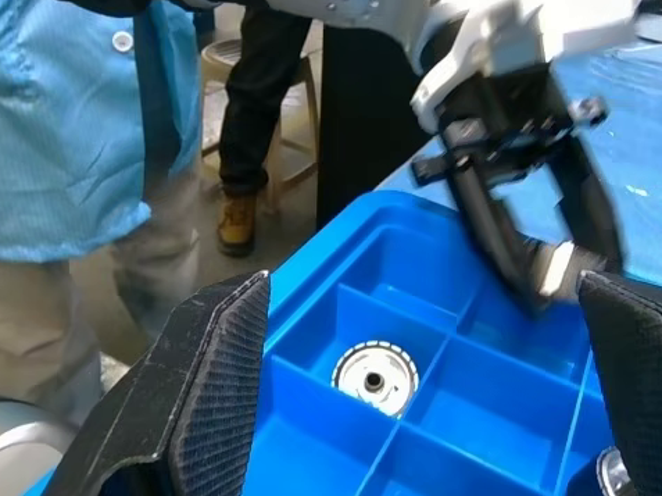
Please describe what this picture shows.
A robotic arm reaches over a divided blue tray containing metallic parts, while a person in a light blue coat stands nearby and dark gripper fingers frame the view.
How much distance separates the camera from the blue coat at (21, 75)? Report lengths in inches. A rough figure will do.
17 in
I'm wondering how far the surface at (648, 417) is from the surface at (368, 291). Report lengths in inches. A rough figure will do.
8 in
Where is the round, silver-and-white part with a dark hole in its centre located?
It is in one of the compartments of the blue tray.
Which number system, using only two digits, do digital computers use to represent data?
The binary system
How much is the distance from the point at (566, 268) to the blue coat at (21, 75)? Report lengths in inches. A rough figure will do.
17 in
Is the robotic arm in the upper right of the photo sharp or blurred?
Blurred
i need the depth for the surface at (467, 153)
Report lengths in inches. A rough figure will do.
9 in
